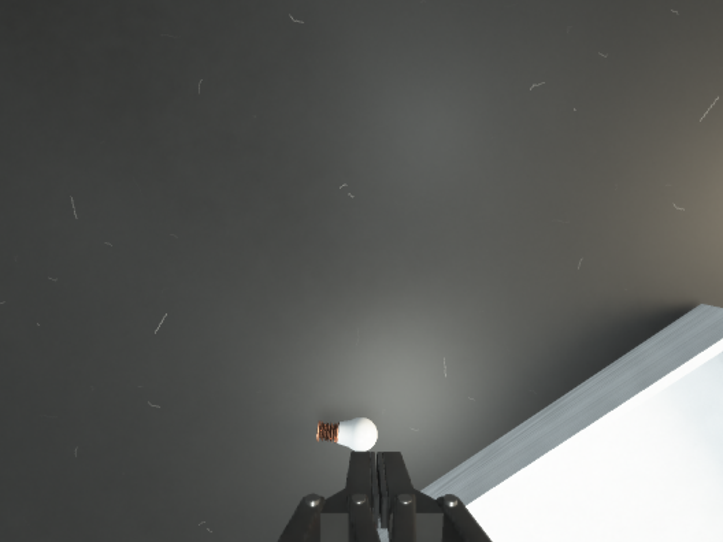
- fingers-to-tray seen at <631, 479> vertical offset, tool frame: down: 5.3 cm
- the tray seen at <631, 479> horizontal side vs hand: right
- TCP correction for the surface at <29, 192>: left: 18.0 cm / up: 11.4 cm
- distance, fingertips to the bulb seen at <349, 433>: 6.2 cm
- tool tip to the tray seen at <631, 479> along axis: 7.0 cm
